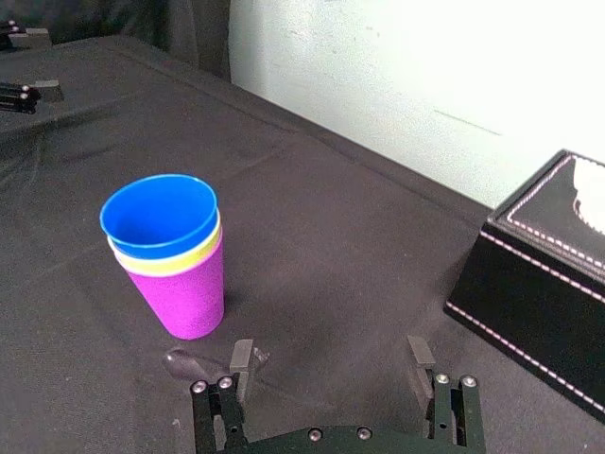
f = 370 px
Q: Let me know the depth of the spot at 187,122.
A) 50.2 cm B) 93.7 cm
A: A)
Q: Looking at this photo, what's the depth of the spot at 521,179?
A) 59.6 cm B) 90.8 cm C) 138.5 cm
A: A)
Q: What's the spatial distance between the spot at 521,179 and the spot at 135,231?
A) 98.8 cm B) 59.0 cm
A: B)
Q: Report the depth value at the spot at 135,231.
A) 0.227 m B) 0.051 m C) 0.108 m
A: A)
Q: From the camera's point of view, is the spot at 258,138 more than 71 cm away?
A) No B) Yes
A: A)
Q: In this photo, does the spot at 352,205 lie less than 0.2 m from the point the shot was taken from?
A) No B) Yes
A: A)
